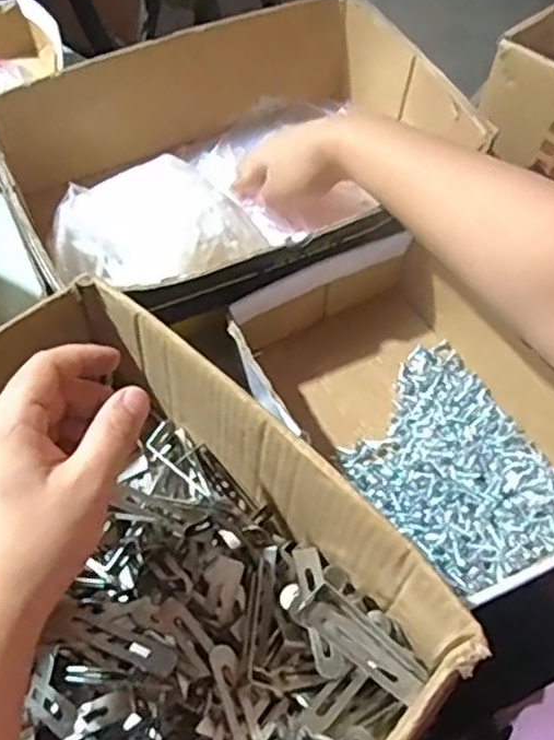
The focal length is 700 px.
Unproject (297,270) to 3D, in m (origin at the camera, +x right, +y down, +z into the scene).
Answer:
(0.015, -0.071, 0.496)

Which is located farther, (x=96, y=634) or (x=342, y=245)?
(x=342, y=245)

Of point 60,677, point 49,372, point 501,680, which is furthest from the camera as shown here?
point 501,680

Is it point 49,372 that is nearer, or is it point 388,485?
point 49,372

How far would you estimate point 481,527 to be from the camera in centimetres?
46.0

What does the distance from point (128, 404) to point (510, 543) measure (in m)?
0.270

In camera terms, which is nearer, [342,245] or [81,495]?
[81,495]

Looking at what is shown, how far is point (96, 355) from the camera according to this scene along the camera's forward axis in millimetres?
344

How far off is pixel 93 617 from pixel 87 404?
0.442ft

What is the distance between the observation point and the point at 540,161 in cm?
61.3

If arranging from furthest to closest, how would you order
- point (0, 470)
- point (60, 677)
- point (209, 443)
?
point (209, 443), point (60, 677), point (0, 470)

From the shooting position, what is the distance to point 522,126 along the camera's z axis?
23.83 inches

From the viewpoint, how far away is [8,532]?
0.288 m

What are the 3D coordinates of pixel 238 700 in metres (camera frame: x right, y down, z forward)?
(-0.021, 0.175, 0.379)

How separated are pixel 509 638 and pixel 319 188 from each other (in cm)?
41.2

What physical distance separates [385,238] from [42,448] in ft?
0.941

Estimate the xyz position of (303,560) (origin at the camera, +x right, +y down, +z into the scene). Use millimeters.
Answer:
(15, 111, 418)

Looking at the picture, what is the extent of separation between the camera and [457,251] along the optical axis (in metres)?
0.416

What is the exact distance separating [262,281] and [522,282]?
17.9 cm

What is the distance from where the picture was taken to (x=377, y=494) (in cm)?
47.0

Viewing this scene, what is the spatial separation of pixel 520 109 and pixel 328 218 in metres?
0.195

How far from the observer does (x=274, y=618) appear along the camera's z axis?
1.309ft

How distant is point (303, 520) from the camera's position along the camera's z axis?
1.375 feet
